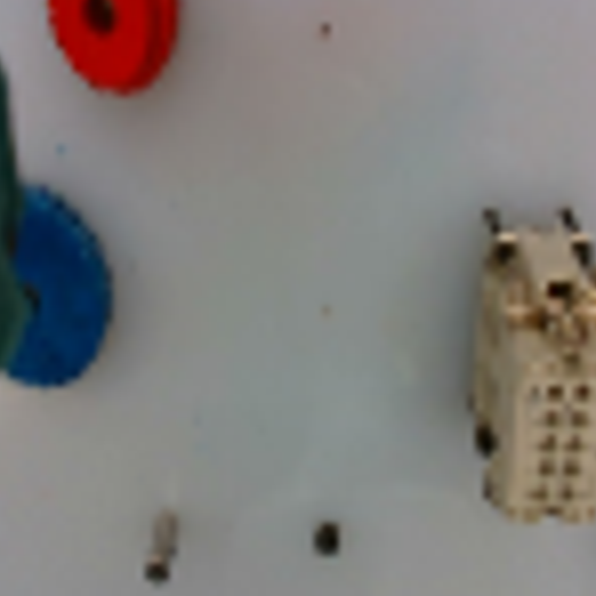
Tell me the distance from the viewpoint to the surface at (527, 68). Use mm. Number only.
211

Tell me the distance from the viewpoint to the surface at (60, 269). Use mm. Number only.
280

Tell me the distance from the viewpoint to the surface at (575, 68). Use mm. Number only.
209

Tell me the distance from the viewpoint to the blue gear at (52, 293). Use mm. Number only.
284

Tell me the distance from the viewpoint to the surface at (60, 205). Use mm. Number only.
271

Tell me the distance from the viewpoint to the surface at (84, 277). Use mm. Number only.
280

